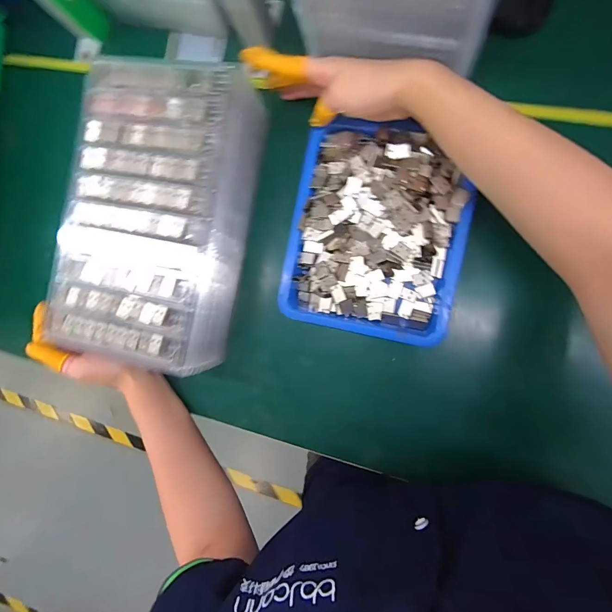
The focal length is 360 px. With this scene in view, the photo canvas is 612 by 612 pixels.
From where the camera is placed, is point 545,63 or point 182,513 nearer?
point 182,513

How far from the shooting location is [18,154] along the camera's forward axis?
52.7cm

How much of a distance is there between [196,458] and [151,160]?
32.4cm

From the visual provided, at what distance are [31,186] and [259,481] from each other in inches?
40.59

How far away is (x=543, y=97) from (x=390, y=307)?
1.307 feet

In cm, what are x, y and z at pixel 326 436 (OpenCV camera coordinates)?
(2.3, 14.4, 39.8)

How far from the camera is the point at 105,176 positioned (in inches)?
14.27

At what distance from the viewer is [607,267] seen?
0.803 ft

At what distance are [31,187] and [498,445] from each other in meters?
0.715

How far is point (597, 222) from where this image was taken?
0.803 ft

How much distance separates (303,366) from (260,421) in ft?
0.266

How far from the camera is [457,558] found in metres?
0.212

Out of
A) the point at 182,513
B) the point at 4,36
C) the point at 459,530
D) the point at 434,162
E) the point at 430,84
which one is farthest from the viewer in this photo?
the point at 4,36

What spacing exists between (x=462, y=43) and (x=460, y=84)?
0.072m

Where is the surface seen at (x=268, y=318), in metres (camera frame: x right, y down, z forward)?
(-0.042, 0.014, 0.412)

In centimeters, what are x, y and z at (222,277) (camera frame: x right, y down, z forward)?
(-8.8, -3.0, 38.2)

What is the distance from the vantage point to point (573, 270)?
0.874 ft

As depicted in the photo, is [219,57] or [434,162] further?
[219,57]

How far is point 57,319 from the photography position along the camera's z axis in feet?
1.215

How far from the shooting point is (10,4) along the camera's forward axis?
1.571ft

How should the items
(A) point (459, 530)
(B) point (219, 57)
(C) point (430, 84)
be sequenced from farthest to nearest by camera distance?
(B) point (219, 57) > (C) point (430, 84) > (A) point (459, 530)

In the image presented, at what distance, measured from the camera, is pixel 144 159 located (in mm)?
354

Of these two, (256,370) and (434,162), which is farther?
(256,370)
